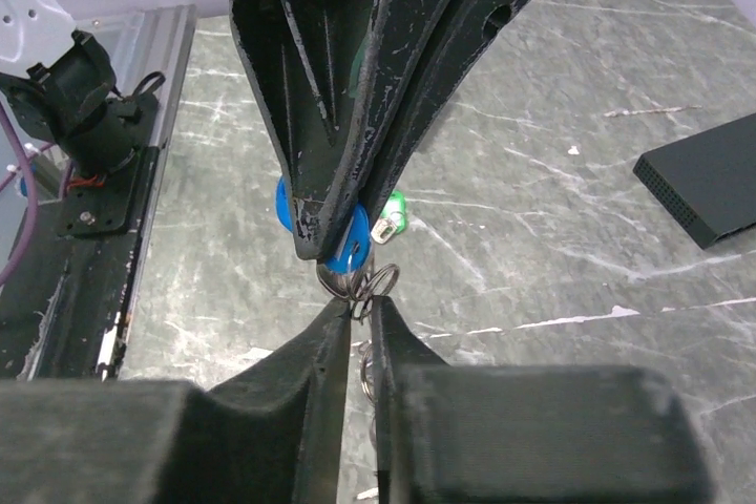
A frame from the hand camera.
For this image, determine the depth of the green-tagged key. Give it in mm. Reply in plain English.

The z-distance from the camera to the green-tagged key is 429 millimetres.

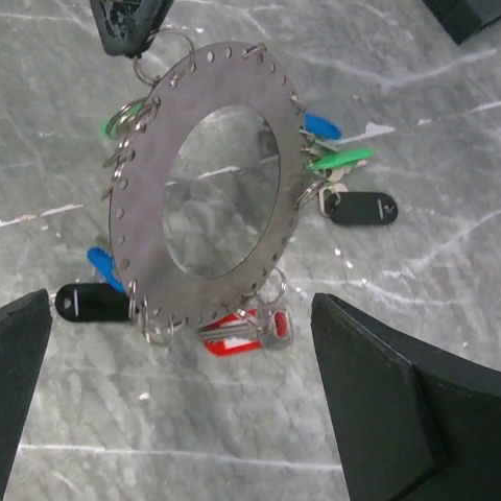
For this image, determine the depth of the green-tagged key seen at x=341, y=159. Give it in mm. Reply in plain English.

The z-distance from the camera to the green-tagged key seen at x=341, y=159 is 284 millimetres.

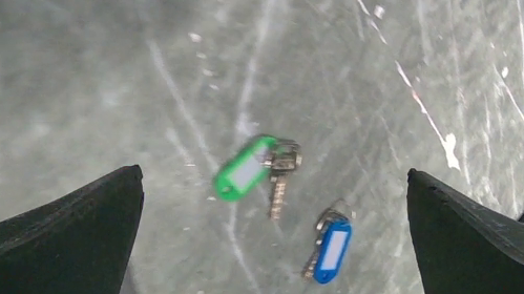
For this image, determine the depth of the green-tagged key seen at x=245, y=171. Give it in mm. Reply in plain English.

The z-distance from the camera to the green-tagged key seen at x=245, y=171 is 278 millimetres.

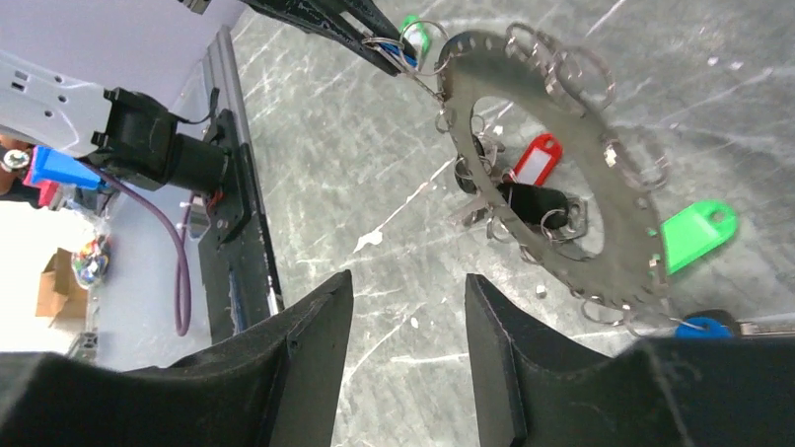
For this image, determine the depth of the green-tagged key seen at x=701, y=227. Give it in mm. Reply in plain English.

The z-distance from the camera to the green-tagged key seen at x=701, y=227 is 190 millimetres.

